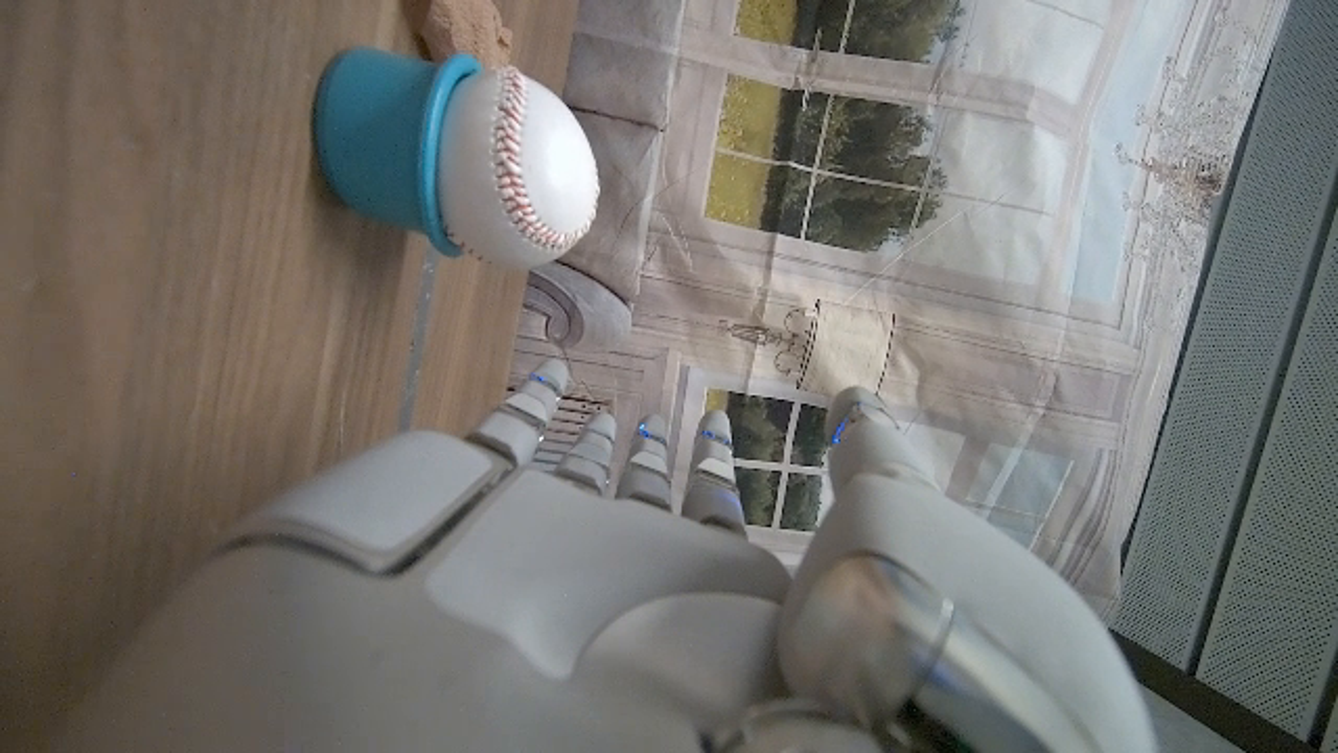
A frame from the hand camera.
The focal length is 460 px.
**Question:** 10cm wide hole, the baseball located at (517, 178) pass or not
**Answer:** yes

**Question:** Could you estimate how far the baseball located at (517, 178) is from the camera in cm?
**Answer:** 17.2cm

